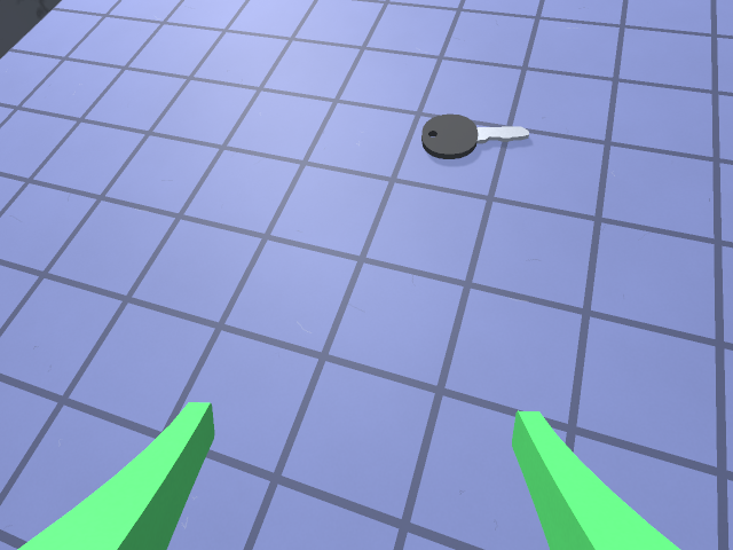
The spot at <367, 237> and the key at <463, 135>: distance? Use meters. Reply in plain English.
They're about 0.065 meters apart.
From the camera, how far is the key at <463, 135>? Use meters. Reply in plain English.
It's about 0.211 meters away.
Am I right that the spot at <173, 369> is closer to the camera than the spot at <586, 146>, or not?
Yep
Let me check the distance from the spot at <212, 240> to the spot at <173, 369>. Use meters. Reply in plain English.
approx 0.056 meters
